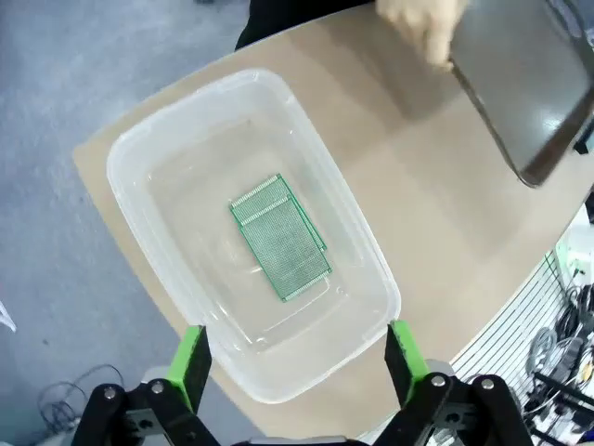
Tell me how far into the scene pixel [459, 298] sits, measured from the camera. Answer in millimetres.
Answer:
512mm
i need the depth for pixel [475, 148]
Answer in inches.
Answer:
20.3in
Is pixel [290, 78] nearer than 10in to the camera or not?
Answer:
no
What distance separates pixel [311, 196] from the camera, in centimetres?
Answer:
43.6cm
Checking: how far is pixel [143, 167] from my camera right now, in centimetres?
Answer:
36.3cm
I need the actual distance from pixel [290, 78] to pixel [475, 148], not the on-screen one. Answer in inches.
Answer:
13.3in
